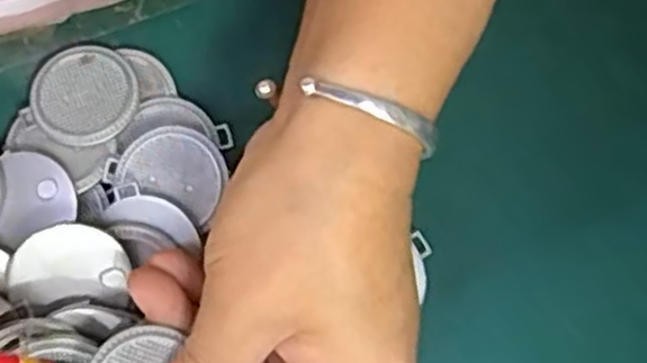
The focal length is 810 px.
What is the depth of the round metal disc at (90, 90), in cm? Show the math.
Edge pixels: (29, 96), (139, 96)
Real size: about 4.1 cm
Size in pixels = 139 - 29 = 110 px
Depth = focal length * real size / size in pixels = 810 * 4.1 / 110 = 30.2 cm
